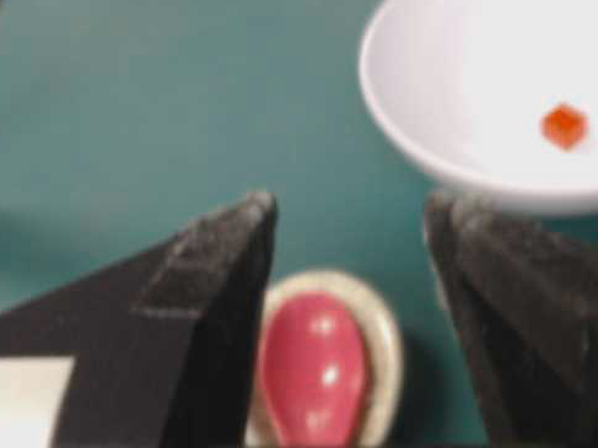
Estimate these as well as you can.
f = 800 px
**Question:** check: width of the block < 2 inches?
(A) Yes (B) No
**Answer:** A

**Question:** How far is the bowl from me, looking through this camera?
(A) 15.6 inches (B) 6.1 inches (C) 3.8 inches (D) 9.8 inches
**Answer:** A

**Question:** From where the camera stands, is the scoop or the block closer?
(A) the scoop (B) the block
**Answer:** A

